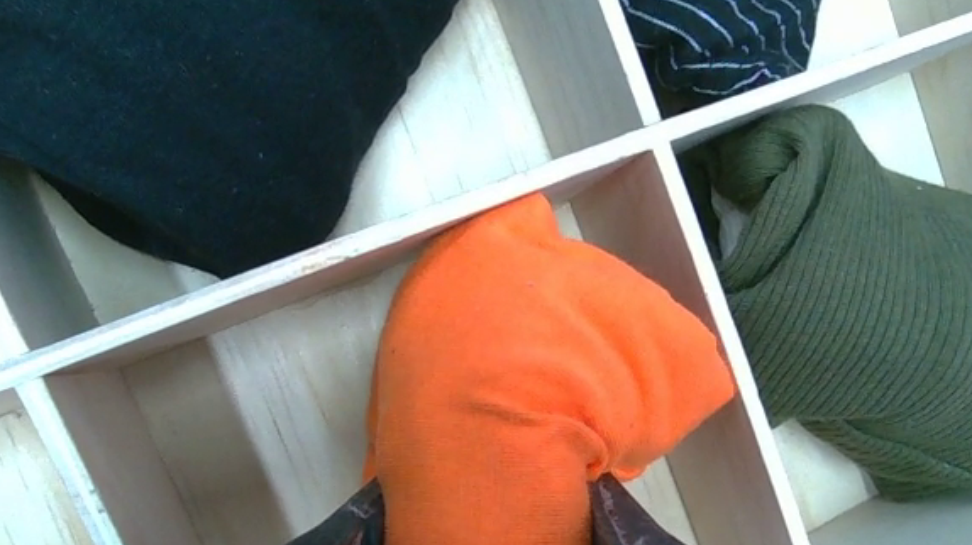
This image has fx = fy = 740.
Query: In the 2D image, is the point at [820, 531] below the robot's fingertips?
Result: Yes.
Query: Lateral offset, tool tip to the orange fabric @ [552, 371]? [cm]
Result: Right 1.2 centimeters.
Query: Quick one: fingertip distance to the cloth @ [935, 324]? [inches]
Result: Around 3.5 inches.
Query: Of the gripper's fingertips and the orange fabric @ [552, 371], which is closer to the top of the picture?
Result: The orange fabric @ [552, 371].
